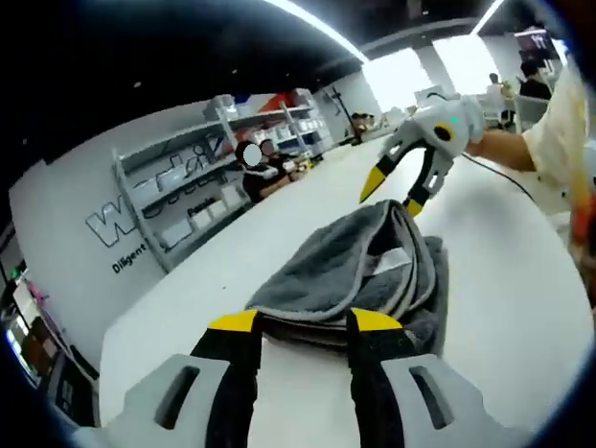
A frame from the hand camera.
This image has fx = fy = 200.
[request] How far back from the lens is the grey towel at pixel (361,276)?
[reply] approx. 0.6 feet
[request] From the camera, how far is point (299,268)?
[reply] approx. 0.7 feet
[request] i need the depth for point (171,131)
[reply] approx. 7.6 feet
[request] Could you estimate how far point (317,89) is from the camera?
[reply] approx. 16.5 feet
